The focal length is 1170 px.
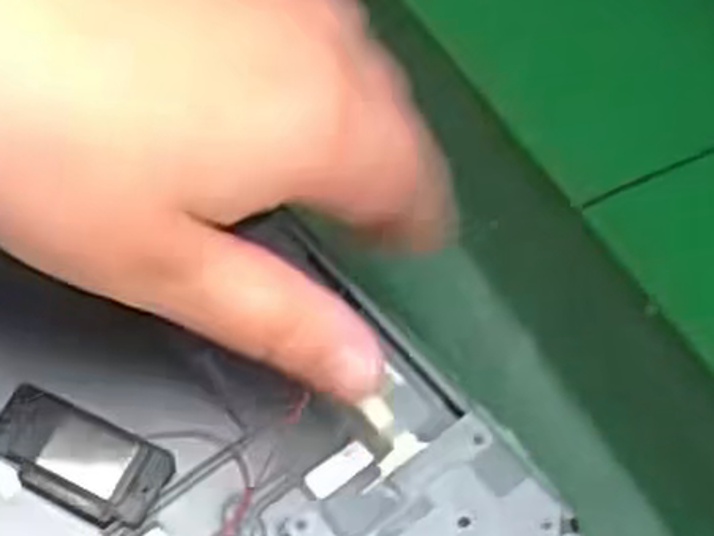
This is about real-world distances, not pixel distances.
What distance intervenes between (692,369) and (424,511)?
0.417 feet

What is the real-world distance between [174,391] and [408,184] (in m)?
0.07

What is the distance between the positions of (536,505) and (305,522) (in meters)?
0.05

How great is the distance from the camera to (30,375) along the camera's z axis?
10.19 inches

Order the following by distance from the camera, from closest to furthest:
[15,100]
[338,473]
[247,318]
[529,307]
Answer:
1. [15,100]
2. [247,318]
3. [338,473]
4. [529,307]

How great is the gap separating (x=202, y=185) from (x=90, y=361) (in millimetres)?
72

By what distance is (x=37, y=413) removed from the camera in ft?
0.83

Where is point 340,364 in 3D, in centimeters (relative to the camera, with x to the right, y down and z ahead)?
(-0.3, 1.9, 23.7)

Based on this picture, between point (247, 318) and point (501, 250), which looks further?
point (501, 250)

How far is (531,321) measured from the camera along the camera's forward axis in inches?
13.71

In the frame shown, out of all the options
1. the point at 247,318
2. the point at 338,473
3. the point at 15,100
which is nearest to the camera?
the point at 15,100

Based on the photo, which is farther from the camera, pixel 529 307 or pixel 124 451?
pixel 529 307

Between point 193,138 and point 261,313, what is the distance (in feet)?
0.13

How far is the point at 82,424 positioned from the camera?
253 mm

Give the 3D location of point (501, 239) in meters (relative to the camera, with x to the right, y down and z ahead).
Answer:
(0.042, -0.009, 0.355)

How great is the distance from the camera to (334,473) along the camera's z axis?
0.26 metres

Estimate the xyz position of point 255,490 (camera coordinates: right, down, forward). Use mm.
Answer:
(-22, 48, 252)

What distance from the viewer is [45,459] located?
0.25 m

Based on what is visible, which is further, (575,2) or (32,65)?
(575,2)

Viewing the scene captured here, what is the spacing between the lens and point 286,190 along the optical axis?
22.2 cm

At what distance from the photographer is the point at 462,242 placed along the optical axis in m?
0.35

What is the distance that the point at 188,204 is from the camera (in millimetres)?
212

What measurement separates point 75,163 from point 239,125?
3.1cm
